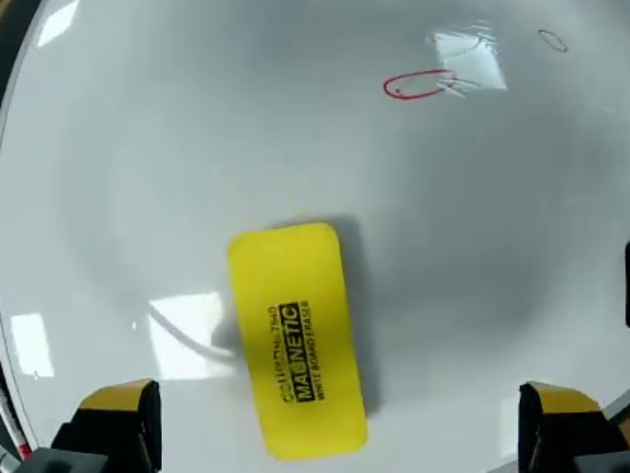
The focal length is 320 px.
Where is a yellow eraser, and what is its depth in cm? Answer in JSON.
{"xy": [287, 269], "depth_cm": 13.3}
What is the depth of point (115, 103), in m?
0.154
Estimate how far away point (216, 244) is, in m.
0.156
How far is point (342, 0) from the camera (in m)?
0.169
